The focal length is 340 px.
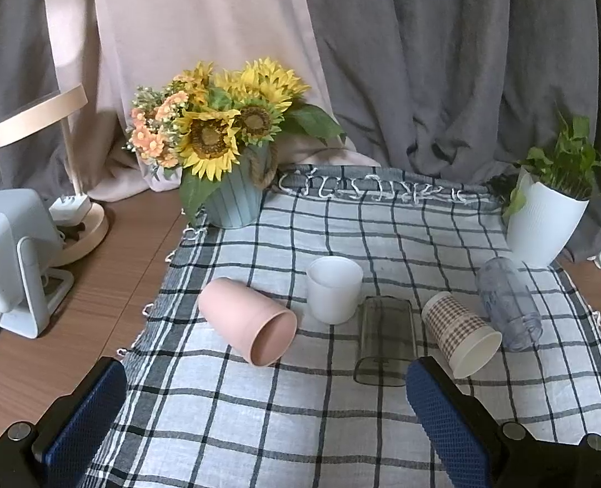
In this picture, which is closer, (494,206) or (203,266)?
(203,266)

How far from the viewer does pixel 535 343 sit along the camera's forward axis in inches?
15.11

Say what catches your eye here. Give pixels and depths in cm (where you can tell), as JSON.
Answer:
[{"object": "checked paper cup", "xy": [459, 332], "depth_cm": 34.0}, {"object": "sunflower pot", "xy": [234, 188], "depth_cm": 51.6}, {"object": "clear bluish cup", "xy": [507, 302]}, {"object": "pink cup", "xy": [247, 323], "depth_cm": 33.9}, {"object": "white cup", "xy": [332, 287], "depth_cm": 37.8}, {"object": "lamp", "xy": [75, 214], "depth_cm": 53.8}]

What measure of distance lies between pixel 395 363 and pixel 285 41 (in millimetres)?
505

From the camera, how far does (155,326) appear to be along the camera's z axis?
1.330 ft

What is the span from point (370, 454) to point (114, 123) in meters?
0.76

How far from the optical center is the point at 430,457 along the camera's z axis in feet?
0.92

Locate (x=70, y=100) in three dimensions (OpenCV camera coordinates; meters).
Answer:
(-0.333, -0.222, 0.391)

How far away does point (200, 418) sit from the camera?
0.32 m

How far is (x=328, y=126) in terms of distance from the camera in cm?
54.4

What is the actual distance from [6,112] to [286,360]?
2.470 ft

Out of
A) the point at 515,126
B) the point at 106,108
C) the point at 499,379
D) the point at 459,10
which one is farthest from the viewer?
the point at 106,108

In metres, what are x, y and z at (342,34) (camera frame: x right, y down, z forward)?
(0.079, -0.351, 0.492)

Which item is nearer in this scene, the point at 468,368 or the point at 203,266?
the point at 468,368

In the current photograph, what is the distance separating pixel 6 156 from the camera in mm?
554

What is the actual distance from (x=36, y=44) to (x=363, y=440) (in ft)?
2.95

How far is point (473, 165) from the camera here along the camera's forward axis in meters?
0.58

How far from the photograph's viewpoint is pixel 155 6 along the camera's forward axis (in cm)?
42.9
